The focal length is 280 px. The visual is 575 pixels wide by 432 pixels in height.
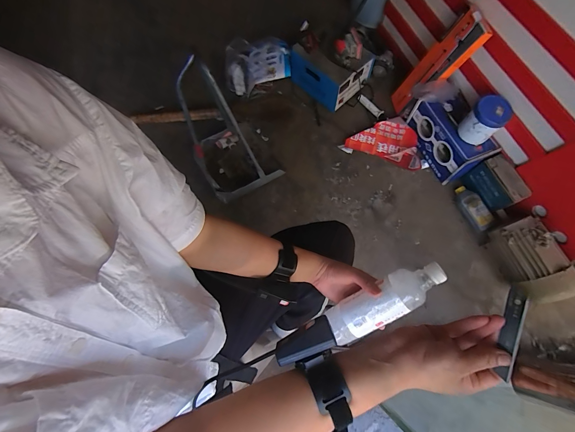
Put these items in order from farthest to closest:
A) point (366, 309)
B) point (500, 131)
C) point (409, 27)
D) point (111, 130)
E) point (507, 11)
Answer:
point (409, 27) > point (500, 131) > point (507, 11) > point (366, 309) > point (111, 130)

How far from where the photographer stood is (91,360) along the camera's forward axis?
0.220 metres

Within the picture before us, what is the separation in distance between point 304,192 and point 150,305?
0.999 metres

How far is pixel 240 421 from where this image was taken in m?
0.281

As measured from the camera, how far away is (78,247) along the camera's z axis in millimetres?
208

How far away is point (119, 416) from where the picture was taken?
20.2 centimetres

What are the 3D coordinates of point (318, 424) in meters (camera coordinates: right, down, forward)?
(0.031, 0.207, 0.282)

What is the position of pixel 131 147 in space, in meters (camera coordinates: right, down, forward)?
(-0.148, -0.065, 0.269)

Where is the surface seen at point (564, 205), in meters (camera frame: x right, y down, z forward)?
(0.917, -0.035, 0.939)

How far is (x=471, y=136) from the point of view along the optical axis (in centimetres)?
104.1

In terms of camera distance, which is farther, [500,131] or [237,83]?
[237,83]

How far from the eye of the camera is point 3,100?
0.190 metres

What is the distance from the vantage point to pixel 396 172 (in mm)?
1218

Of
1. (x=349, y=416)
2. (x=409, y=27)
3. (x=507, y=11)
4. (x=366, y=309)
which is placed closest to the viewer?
(x=349, y=416)

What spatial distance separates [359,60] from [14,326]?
134.6 cm

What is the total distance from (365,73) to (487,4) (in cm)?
46.5

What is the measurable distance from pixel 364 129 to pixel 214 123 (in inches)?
27.29

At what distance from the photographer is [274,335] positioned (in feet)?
2.884

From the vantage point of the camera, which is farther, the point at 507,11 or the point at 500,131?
the point at 500,131

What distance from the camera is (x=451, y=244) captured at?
1.137m

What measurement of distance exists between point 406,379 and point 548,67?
104.1 cm

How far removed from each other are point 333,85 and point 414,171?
19.85 inches

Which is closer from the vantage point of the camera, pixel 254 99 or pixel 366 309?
pixel 366 309
